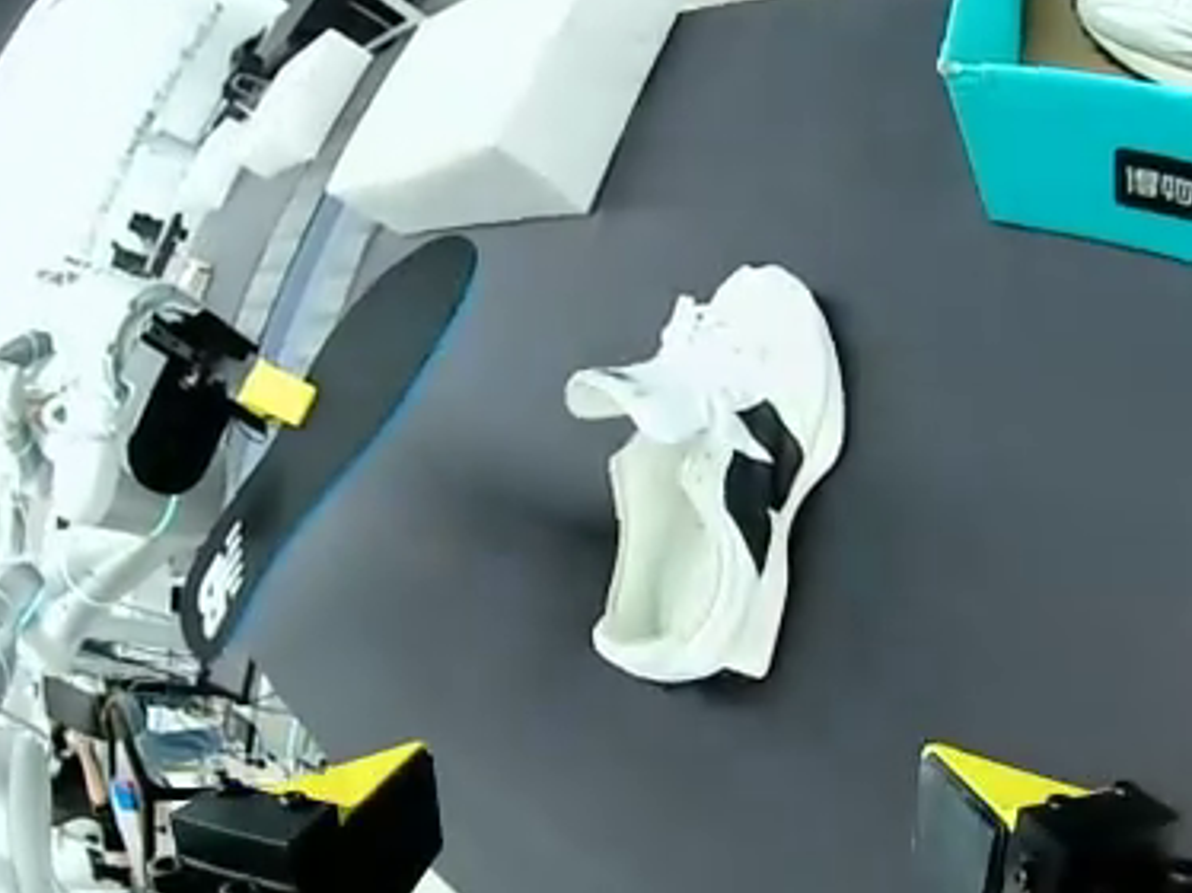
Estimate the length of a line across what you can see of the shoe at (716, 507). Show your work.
Actual span ≈ 23.7 cm
Opposite edges: (695, 305), (734, 670)
Span in the image = sqrt((734 - 695)^2 + (670 - 305)^2) = 367 px
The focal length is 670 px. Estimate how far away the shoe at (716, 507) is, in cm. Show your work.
Depth = focal length * actual span / span in the image = 670 * 23.7 / 367 = 43.3 cm
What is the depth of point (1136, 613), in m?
0.322
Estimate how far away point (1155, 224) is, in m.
0.311
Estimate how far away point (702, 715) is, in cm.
45.8
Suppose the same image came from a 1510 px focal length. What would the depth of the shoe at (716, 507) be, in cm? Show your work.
Depth = focal length * actual span / span in the image = 1510 * 23.7 / 367 = 97.5 cm
